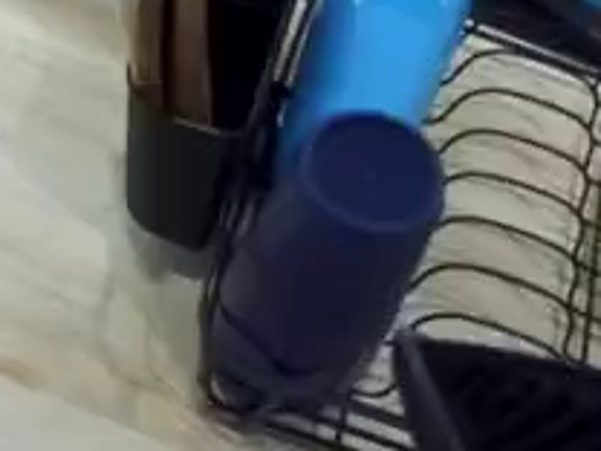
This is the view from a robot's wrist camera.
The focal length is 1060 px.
Q: How far would I have to move to get from the spot at pixel (524, 151) to the rack seen at (590, 250) in a straight line? Tell me briefly.
A: I get 7 cm.
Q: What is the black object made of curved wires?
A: A dish rack
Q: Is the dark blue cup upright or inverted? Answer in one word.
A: Inverted
Q: What is the distance between the camera and the holder seen at (180, 172)? Tell me briefly.
A: 43 cm or so.
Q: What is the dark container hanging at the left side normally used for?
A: It is normally used for holding utensils while they dry.
Q: Distance of the rack seen at (590, 250) from the lens? Tell me briefly.
A: Looks like 59 cm.
